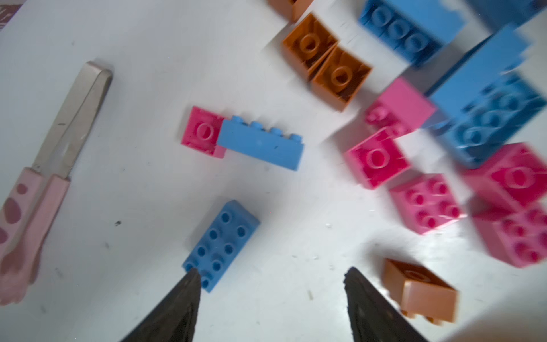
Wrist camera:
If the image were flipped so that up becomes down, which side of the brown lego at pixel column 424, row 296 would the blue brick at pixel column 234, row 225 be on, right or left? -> left
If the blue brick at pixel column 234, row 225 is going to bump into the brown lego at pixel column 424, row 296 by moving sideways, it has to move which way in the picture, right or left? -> right
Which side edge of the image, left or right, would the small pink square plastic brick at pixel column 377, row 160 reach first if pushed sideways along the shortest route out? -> right
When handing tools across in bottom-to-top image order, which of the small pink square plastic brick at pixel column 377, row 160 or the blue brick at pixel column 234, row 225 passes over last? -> the small pink square plastic brick
